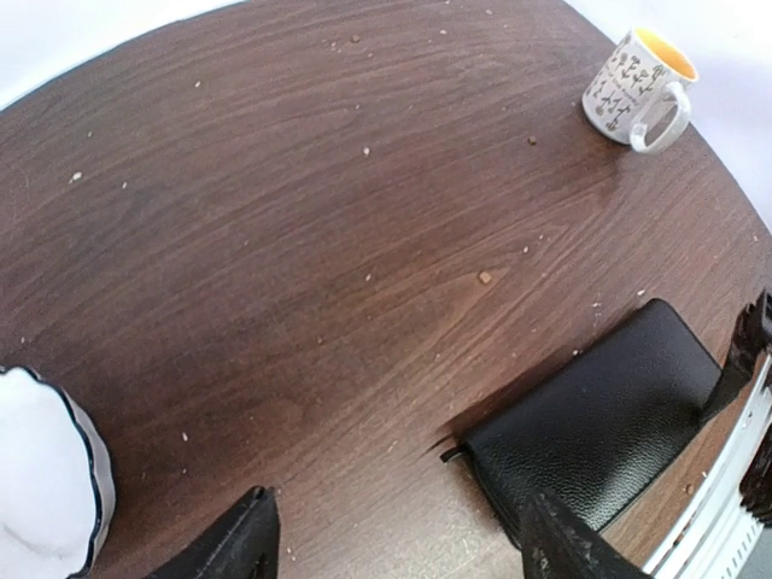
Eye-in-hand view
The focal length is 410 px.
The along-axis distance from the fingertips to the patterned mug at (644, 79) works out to 0.311 m.
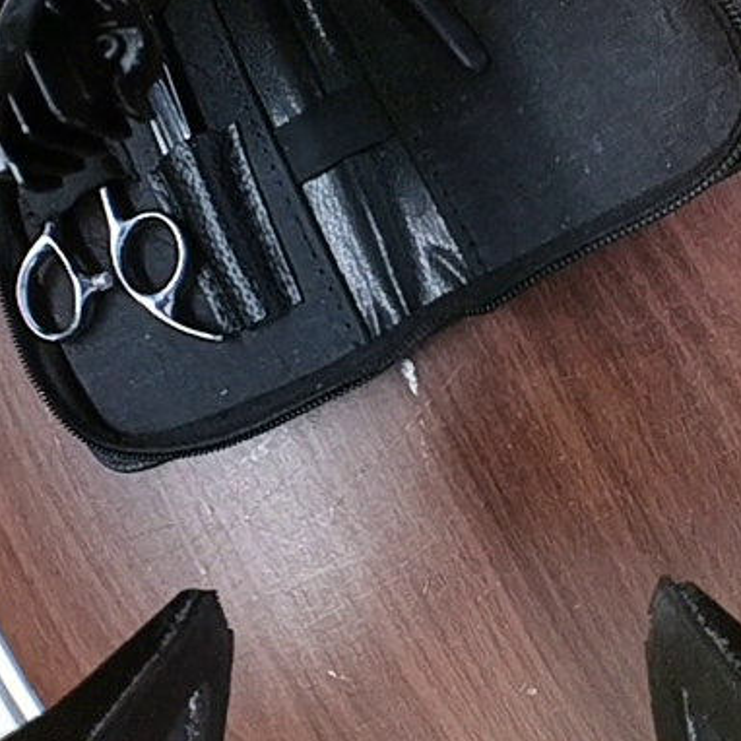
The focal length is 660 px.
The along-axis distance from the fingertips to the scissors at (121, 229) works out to 0.098 m.
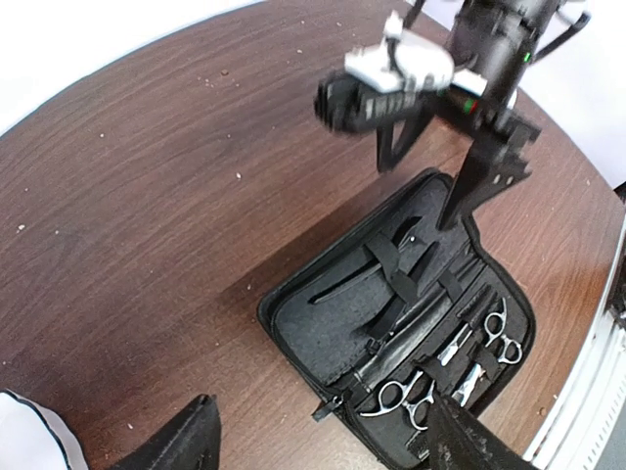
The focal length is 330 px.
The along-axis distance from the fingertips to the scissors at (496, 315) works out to 0.174 m.
